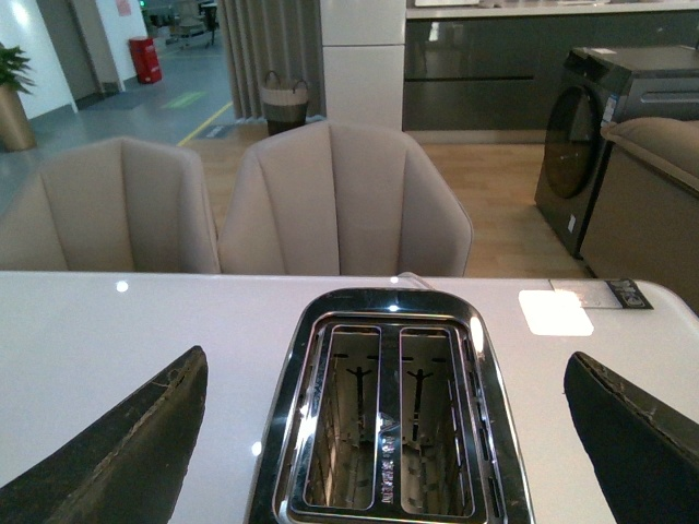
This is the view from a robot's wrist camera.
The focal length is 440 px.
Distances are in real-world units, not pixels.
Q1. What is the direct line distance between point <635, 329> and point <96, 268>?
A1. around 100.0 cm

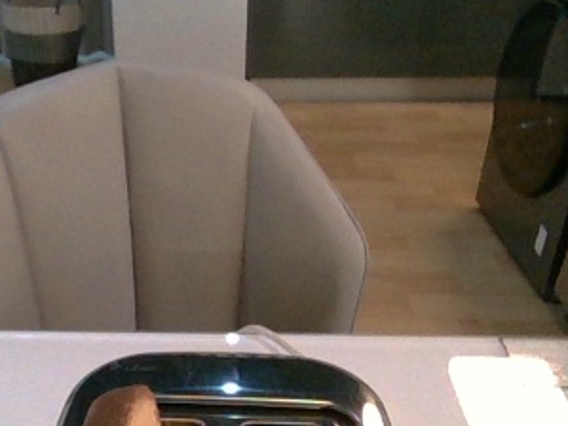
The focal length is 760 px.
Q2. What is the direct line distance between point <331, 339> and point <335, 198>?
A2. around 22.0 cm

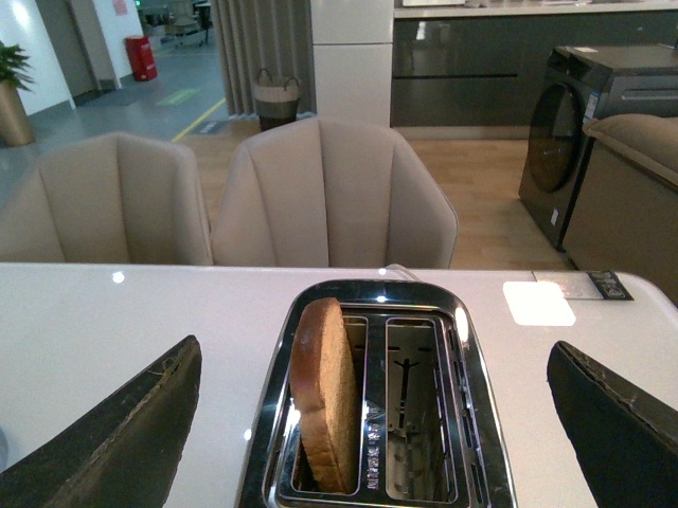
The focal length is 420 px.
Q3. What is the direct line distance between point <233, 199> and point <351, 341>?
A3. around 54.9 cm

